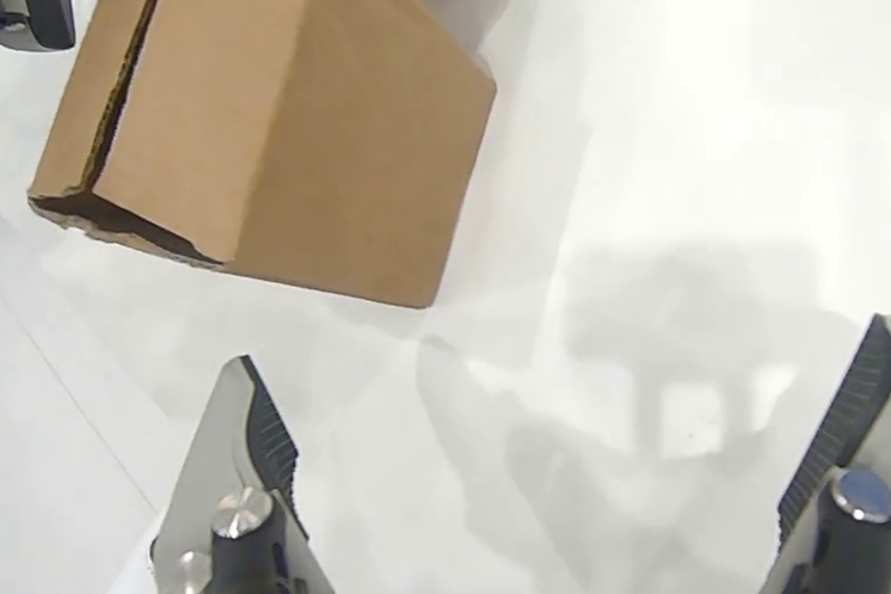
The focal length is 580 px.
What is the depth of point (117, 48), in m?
0.13
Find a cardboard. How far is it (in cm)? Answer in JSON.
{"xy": [268, 111], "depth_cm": 11.8}
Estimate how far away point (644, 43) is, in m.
0.17
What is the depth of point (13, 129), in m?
0.28
